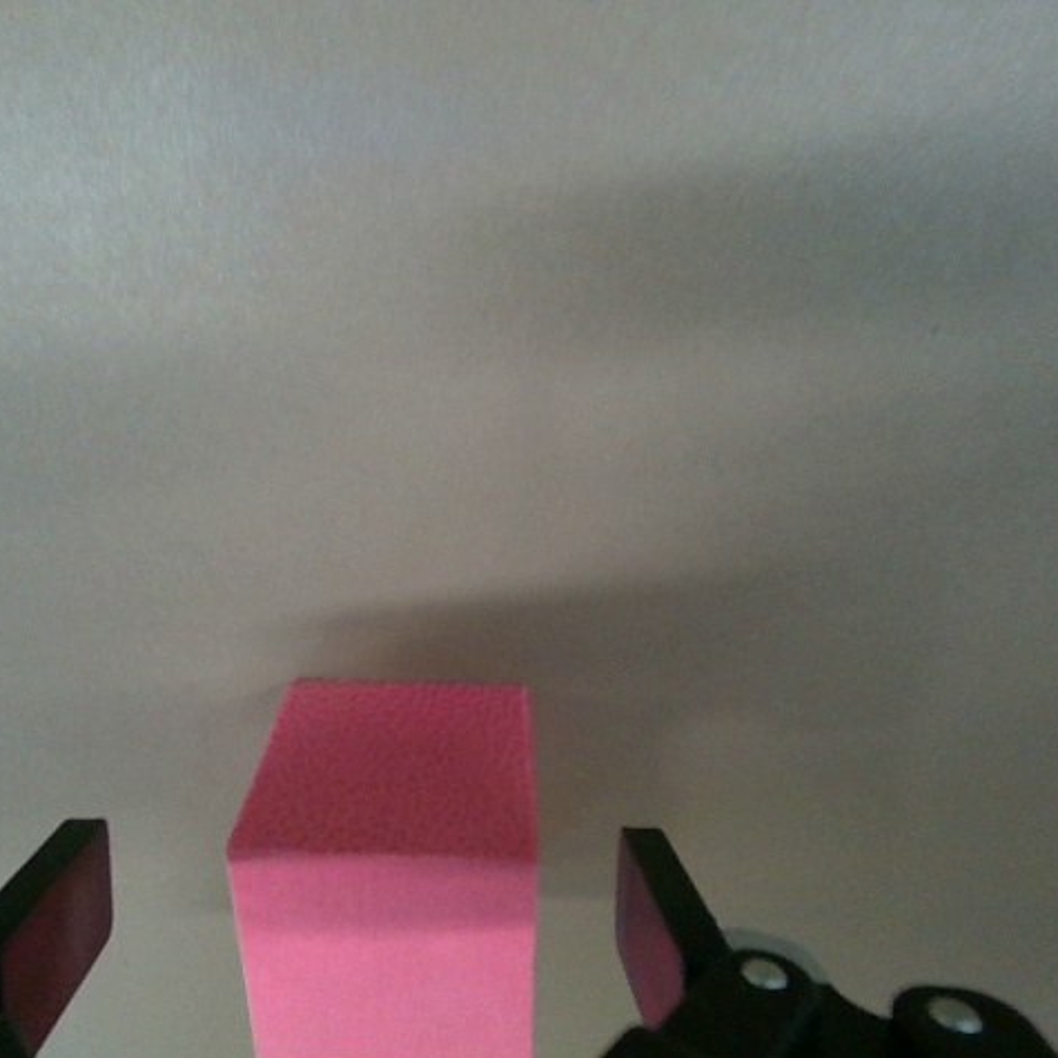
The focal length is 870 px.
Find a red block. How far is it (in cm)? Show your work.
Location: (386, 874)
Edges: (228, 874), (537, 874)
Apparent span = 537 - 228 = 309 px
Physical span ≈ 6.0 cm
Depth = focal length · physical span / apparent span = 870 · 6.0 / 309 = 16.9 cm
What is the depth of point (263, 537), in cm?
20.5
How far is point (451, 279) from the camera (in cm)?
18.0
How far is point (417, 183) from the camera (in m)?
0.174
